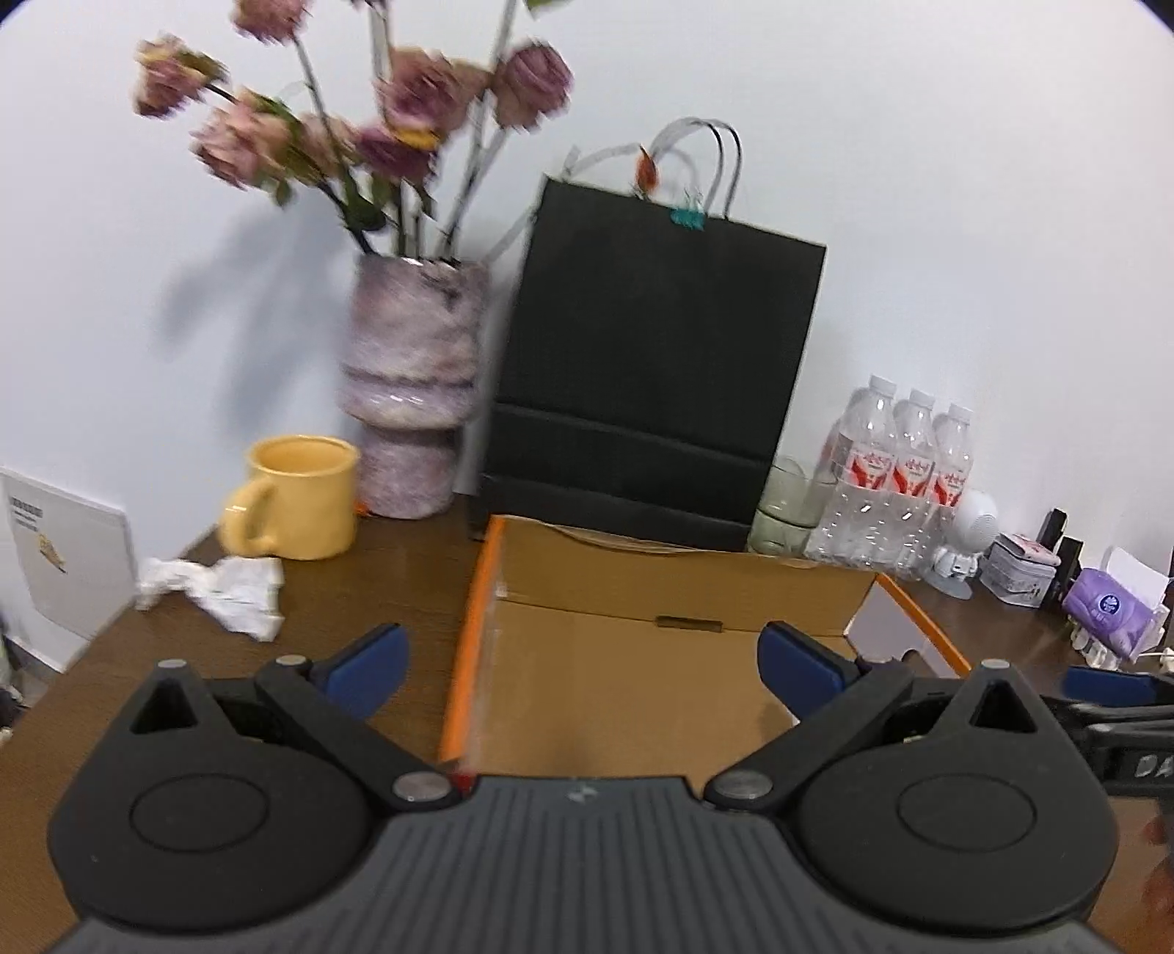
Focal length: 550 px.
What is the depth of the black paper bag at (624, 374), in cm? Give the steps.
Actual size ≈ 25.3 cm
Endpoints: (503, 346), (787, 413)
Apparent size = √((787 − 503)² + (413 − 346)²) = 292 px
Distance from the camera = focal length × actual size / apparent size = 550 × 25.3 / 292 = 47.7 cm
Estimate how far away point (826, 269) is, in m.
0.523
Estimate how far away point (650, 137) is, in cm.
47.3
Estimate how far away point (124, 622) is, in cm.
27.2
